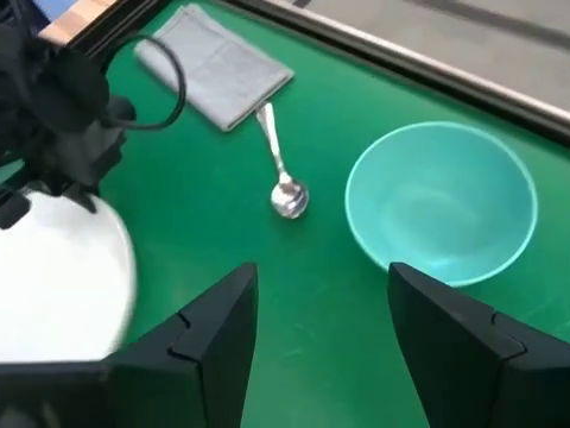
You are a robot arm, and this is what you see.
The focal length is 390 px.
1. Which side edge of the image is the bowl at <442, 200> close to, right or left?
Right
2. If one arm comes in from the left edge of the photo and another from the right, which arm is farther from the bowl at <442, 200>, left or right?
Left
